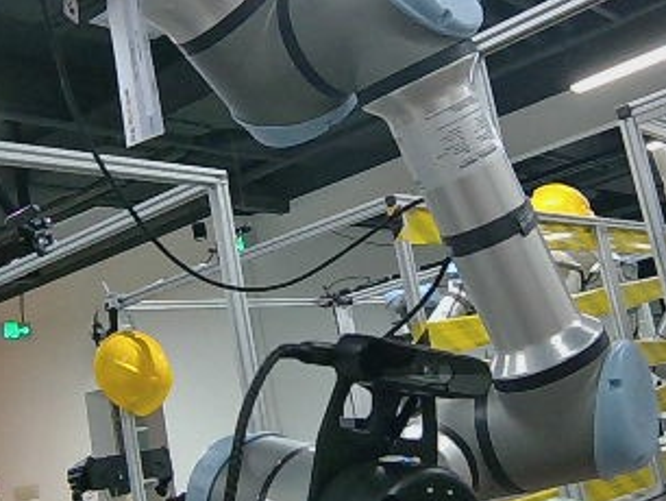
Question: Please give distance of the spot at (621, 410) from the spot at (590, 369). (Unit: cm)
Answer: Roughly 4.3 cm.

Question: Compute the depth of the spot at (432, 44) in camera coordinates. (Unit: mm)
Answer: Roughly 852 mm.

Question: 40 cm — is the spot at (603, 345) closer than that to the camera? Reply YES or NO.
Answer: NO.

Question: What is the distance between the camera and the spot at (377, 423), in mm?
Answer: Roughly 533 mm.

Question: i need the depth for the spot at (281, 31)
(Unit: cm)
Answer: Roughly 90.0 cm.

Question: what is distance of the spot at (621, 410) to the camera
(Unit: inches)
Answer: Roughly 34.4 in.

